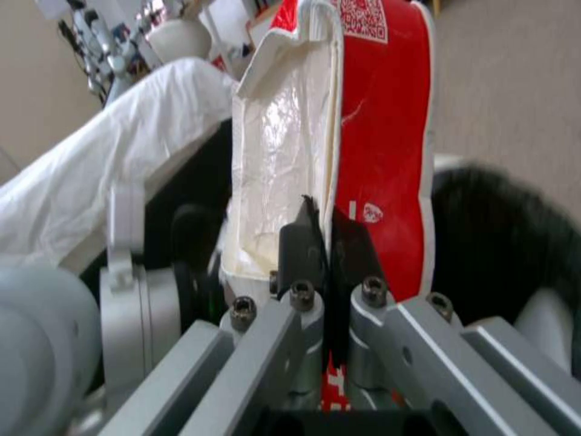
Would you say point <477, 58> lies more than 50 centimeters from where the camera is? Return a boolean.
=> true
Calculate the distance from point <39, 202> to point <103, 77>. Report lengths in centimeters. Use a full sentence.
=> The distance separating point <39, 202> and point <103, 77> is roughly 220.1 centimeters.
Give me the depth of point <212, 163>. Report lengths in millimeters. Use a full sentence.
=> Point <212, 163> is at a depth of 1004 millimeters.
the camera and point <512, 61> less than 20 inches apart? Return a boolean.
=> false
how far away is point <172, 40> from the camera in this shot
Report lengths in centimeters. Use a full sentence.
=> Along the camera's viewing axis, point <172, 40> is 289.9 centimeters out.
